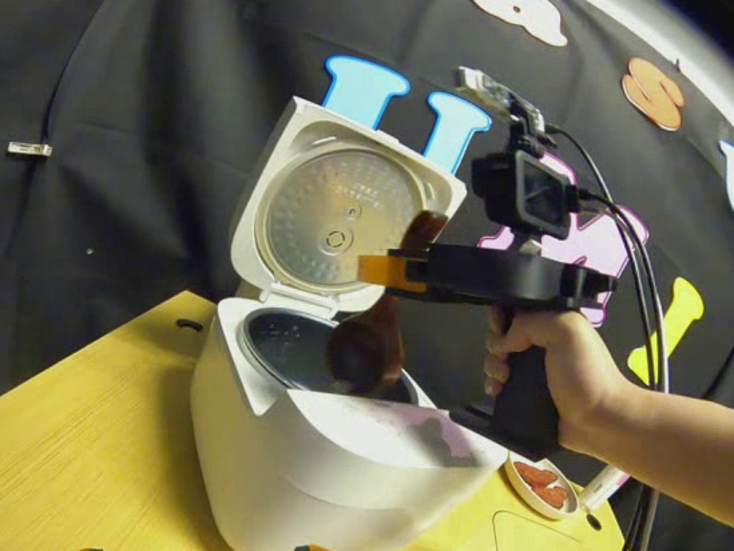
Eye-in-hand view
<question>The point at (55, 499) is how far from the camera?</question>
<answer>23.4 cm</answer>
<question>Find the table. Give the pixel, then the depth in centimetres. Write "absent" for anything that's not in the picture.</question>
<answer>(86, 462), 29.5 cm</answer>
